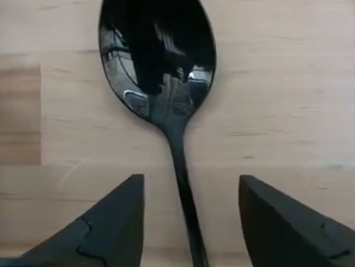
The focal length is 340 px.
To grasp the black spoon located at (x=157, y=27), the jaws have to slide left.
The approach-axis offset between the TCP and the black spoon located at (x=157, y=27) is 1.6 centimetres.
